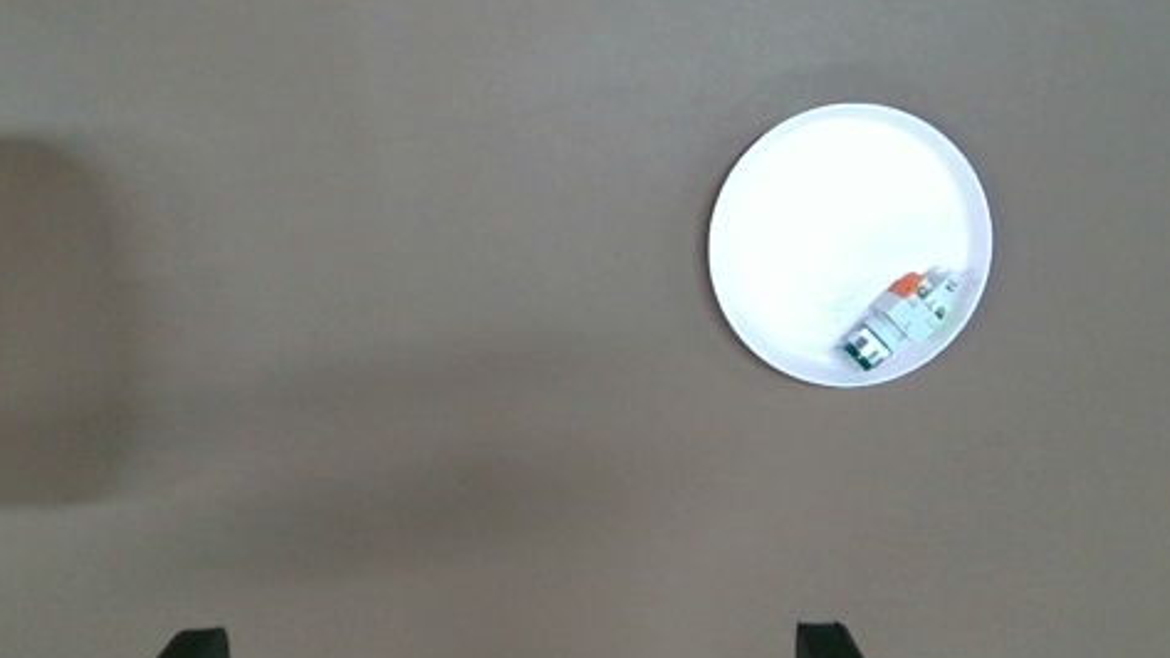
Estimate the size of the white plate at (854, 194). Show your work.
True span ≈ 18.2 cm
Opposite edges: (850, 105), (850, 384)
Span in the image = 384 − 105 = 279 px
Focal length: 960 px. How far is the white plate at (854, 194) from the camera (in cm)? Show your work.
Distance = focal length × true span ÷ span in the image = 960 × 18.2 ÷ 279 = 62.6 cm
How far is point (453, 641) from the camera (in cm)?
67.4
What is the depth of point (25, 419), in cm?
65.7
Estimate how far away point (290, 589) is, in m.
0.67
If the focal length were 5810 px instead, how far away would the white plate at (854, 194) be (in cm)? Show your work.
Distance = focal length × true span ÷ span in the image = 5810 × 18.2 ÷ 279 = 379.0 cm
